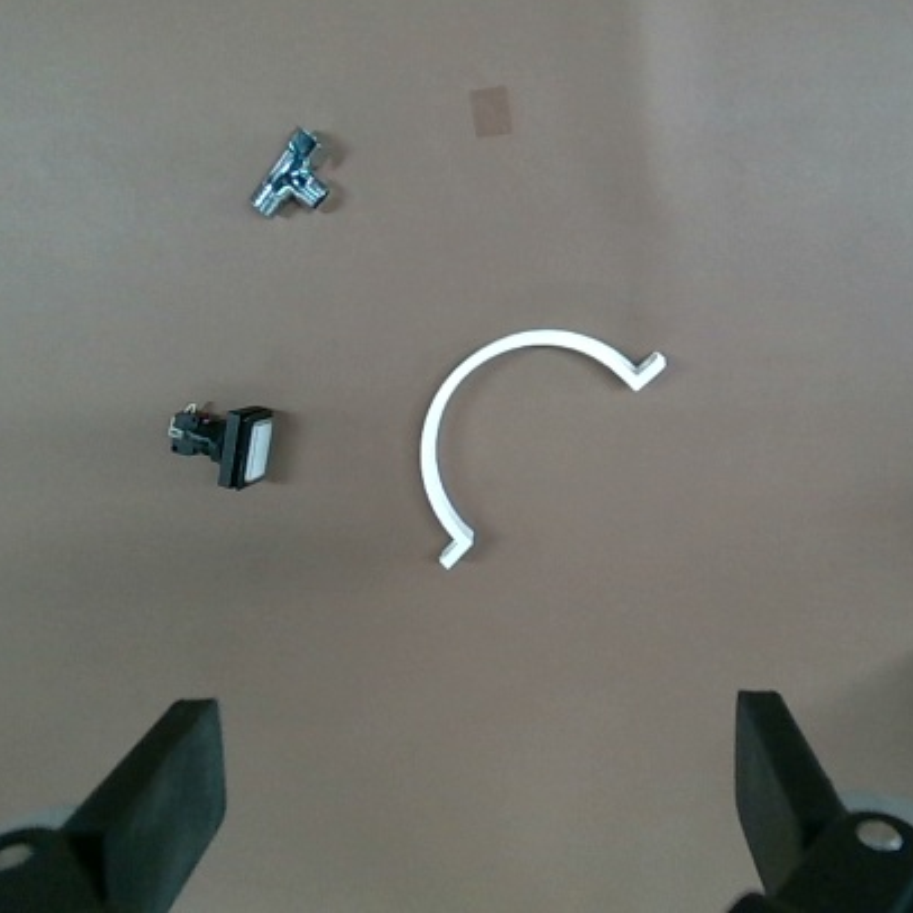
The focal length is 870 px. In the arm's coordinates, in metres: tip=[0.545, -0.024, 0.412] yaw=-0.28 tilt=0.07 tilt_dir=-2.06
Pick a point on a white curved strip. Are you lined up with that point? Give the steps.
White curved strip: pixel (535, 339)
Spot straight below the gripper: (533, 377)
Error right in the picture ≈ 0.002 m
Error up in the picture ≈ 0.027 m
Picture right, in the arm's axes = (cos(yaw), sin(yaw)) = (cos(-0.28), sin(-0.28)) = (0.961, -0.276)
Picture up, in the arm's axes = (-sin(yaw), cos(yaw)) = (0.276, 0.961)
Move = error right × picture right + error up × picture up = 0.002 × (0.961, -0.276) + 0.027 × (0.276, 0.961) = (0.009, 0.025) m
Goal = tip + move = (0.545, -0.024) + (0.009, 0.025) = (0.554, 0.001) m
Distance to move = √(0.009² + 0.025²) = 0.027 m
Lined up (within 0.02 m)? 0.027 ≥ 0.02, so no
